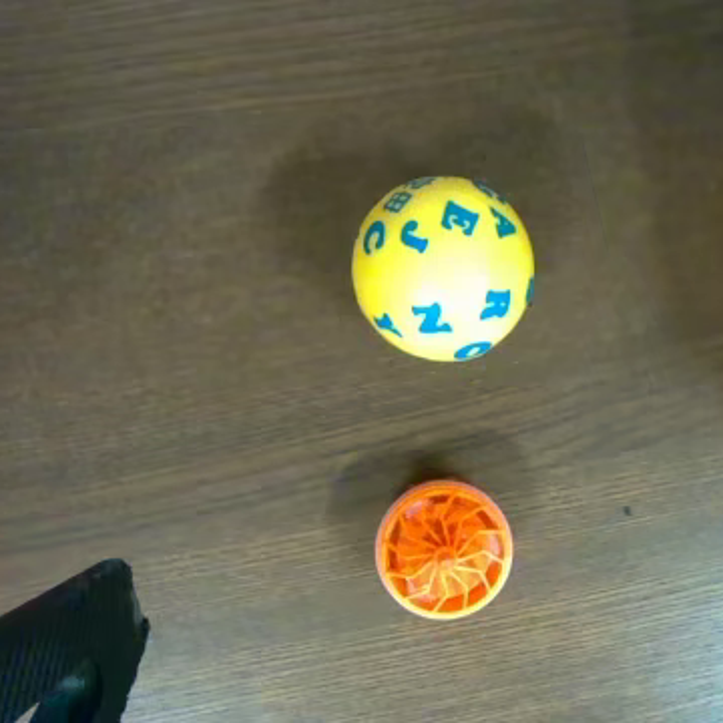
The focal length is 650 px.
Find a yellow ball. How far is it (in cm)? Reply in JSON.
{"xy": [442, 260], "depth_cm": 21.1}
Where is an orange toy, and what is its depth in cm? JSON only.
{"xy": [442, 549], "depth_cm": 24.0}
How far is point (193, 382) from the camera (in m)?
0.27
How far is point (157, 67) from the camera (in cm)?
27.4
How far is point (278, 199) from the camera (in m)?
0.27
